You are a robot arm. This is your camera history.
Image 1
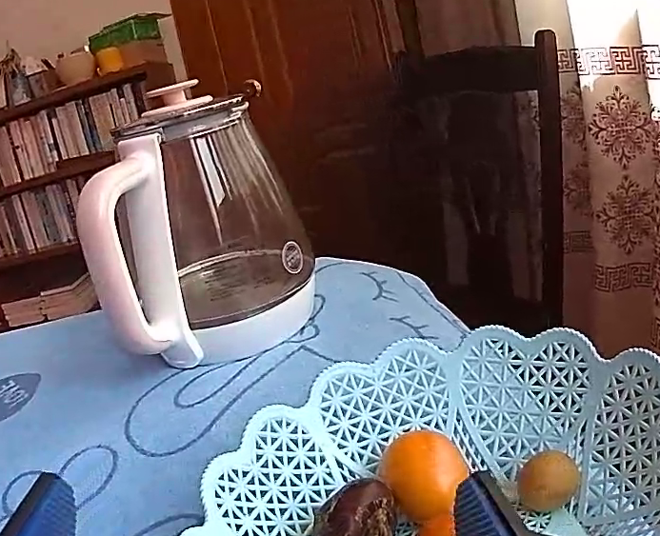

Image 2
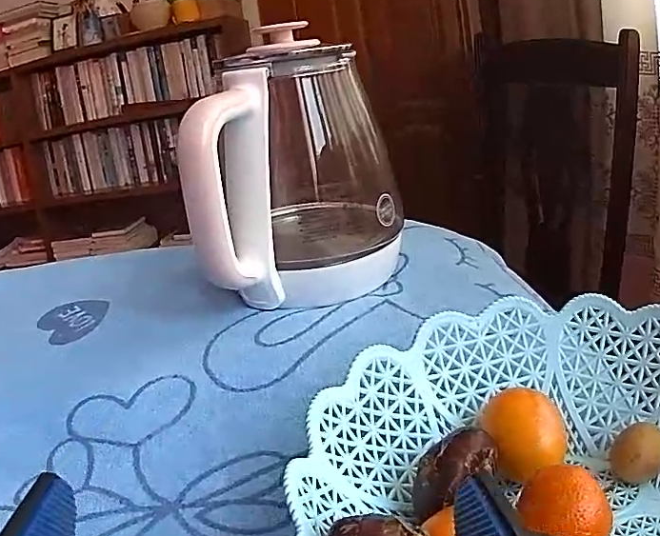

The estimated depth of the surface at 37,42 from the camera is 176 centimeters.
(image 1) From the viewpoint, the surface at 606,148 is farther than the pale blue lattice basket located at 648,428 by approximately 73 centimeters.
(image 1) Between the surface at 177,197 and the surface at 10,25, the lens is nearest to the surface at 177,197.
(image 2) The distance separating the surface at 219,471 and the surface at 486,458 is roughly 13 centimeters.
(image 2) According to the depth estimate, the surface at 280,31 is 41 centimeters from the camera.
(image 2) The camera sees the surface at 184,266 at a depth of 53 centimeters.
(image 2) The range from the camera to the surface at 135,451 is 28 centimeters.
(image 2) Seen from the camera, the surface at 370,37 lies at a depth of 188 centimeters.
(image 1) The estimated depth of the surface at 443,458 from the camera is 24 centimeters.
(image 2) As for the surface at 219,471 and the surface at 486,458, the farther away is the surface at 219,471.
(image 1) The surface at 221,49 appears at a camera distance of 189 centimeters.
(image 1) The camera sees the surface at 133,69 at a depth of 169 centimeters.
